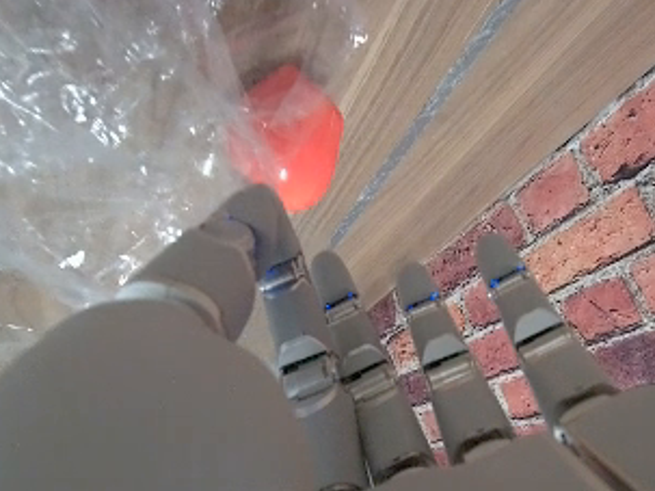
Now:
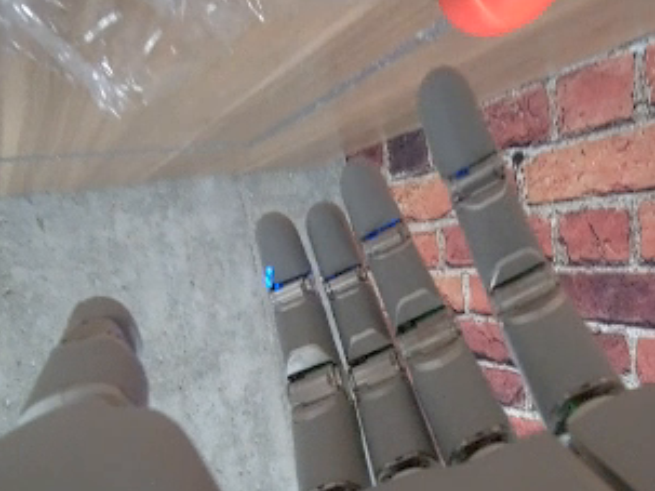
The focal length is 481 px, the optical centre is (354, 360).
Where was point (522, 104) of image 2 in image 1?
[493, 224]
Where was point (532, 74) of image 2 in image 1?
[492, 196]
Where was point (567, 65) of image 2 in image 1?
[519, 180]
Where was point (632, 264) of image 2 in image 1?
[647, 323]
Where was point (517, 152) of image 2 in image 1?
[506, 261]
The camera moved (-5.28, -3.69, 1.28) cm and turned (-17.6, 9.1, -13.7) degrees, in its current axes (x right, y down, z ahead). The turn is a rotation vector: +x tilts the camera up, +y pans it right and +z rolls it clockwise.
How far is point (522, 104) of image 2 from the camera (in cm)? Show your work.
Same point in image 1: (493, 224)
Lens distortion: small, but non-square pixels can throw off triangulation
Estimated depth ~ 58.0 cm
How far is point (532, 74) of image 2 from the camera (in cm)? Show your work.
Same point in image 1: (492, 196)
Lens distortion: small, but non-square pixels can throw off triangulation
Estimated depth ~ 51.6 cm
